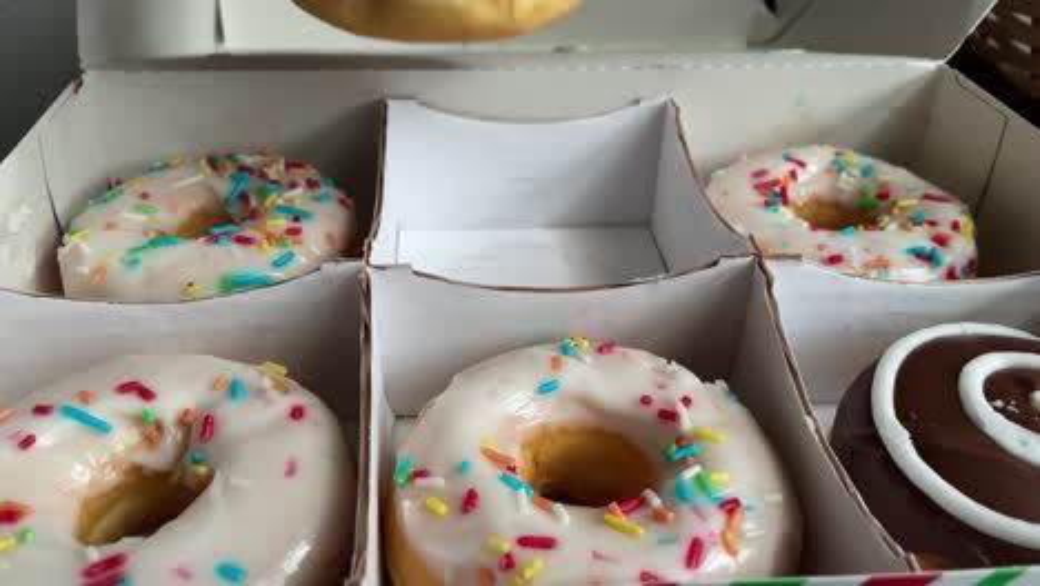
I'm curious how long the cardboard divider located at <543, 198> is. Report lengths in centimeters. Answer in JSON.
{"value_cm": 10.7}
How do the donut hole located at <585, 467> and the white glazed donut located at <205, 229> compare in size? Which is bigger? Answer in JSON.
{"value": "white glazed donut"}
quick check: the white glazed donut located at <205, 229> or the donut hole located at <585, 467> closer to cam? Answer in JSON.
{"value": "donut hole"}
